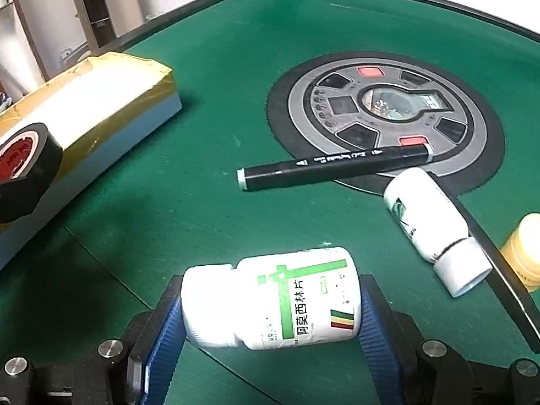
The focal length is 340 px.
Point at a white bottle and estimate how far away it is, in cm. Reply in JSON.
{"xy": [295, 297], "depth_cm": 8.5}
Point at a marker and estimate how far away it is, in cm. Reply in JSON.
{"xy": [320, 169], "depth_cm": 22.5}
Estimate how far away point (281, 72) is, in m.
0.339
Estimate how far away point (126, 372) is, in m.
0.068
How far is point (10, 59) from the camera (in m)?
1.338
